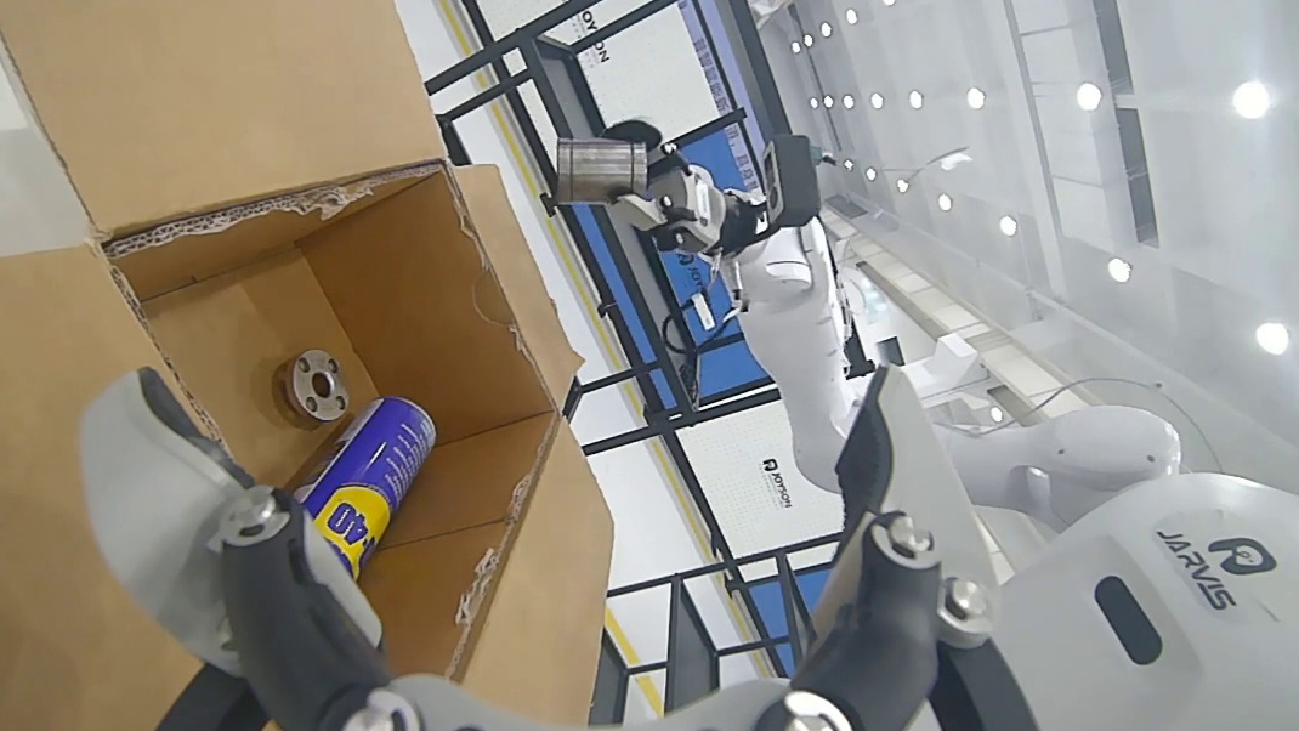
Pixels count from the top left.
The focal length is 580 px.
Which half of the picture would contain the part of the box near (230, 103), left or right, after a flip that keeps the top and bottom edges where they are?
right
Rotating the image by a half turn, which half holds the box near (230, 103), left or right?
right
